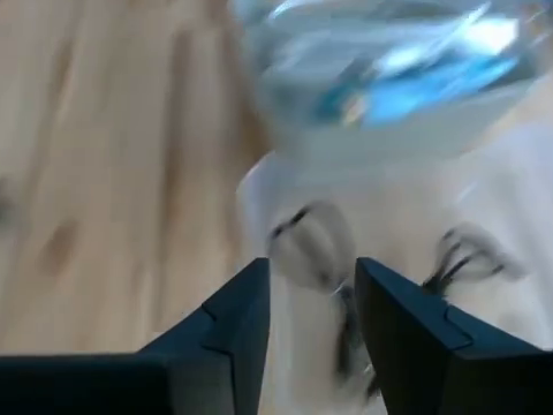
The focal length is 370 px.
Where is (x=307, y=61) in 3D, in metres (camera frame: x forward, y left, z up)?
(0.220, -0.018, 0.086)

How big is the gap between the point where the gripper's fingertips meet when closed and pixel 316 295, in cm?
14.5

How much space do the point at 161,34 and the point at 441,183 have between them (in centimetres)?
29.4

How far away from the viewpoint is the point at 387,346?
0.081m

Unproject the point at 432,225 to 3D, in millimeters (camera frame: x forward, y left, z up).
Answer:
(277, -117, -13)

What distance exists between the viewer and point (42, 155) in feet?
0.962

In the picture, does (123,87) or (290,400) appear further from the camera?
(123,87)

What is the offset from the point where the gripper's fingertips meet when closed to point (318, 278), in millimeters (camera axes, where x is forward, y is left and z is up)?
(145, -16, -29)

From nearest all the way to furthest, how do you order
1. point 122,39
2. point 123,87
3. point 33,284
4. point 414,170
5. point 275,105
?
point 275,105
point 33,284
point 414,170
point 123,87
point 122,39

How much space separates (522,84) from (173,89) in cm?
26.8

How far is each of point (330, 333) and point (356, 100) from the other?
0.142 metres

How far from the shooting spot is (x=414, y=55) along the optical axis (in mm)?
210

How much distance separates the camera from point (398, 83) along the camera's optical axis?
0.206m

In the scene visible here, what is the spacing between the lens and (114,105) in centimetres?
32.0

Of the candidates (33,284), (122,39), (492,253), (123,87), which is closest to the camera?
(33,284)

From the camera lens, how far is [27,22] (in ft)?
1.196

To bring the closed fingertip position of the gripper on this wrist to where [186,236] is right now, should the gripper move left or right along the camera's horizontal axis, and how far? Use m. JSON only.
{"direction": "left", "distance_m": 0.076}

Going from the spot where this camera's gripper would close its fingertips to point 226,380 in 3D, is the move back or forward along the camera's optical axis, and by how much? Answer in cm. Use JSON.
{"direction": "back", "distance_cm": 5.3}

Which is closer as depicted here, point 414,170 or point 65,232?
point 65,232

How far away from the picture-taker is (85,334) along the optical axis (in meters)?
0.232

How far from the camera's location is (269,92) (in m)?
0.222

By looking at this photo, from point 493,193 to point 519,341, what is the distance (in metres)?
0.270

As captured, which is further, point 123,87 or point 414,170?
point 123,87

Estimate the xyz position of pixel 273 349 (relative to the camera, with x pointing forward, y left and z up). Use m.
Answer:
(0.231, 0.002, -0.088)

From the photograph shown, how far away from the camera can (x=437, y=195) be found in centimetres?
28.9

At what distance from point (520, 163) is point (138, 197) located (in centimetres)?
31.0

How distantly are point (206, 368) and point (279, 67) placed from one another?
0.211m
